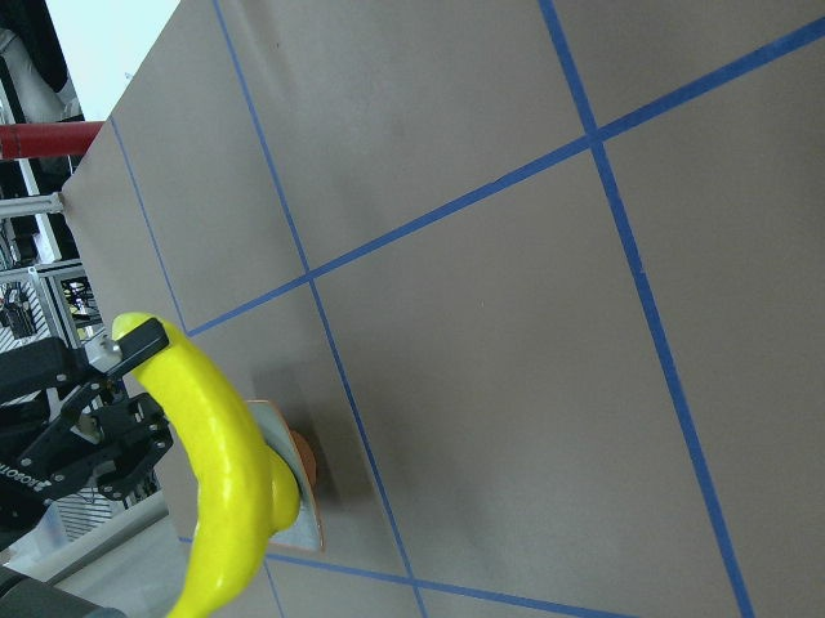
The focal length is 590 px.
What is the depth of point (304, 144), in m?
0.678
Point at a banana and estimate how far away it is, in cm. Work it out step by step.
Position in the image: (248, 488)
Edge pixels: (204, 354), (239, 593)
Apparent size = sqrt((239 - 204)^2 + (593 - 354)^2) = 242 px
Physical size: about 13.5 cm
Depth = focal length * physical size / apparent size = 590 * 13.5 / 242 = 32.9 cm
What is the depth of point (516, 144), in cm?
48.8
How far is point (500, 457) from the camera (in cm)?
58.7
